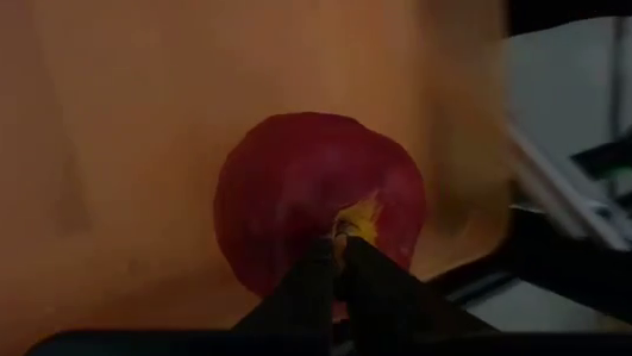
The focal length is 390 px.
If I'm looking through this camera, how far away is the surface at column 500, row 163 (m)? Roughly is fine.
=> 0.20
How far into the scene is the surface at column 6, row 51, counting from the camera (m)? Roughly is fine.
=> 0.15
Of the two, the surface at column 467, row 266 and the round red apple at column 320, row 214, which one is farther back?
=> surface at column 467, row 266
need distance the round red apple at column 320, row 214 to the surface at column 467, row 266
Report lengths in m. Roughly is fine.
=> 0.13
How far is the surface at column 193, row 163 to the surface at column 137, row 68 (m)? Roughly is fine.
=> 0.05
What depth does the camera see the surface at column 335, row 243 at (m)? Roughly is fine.
=> 0.10
Would you say the surface at column 410, row 239 is behind the surface at column 193, row 163, depth-wise, from the camera's view? Write 1 for yes and 0 for no.
=> 0
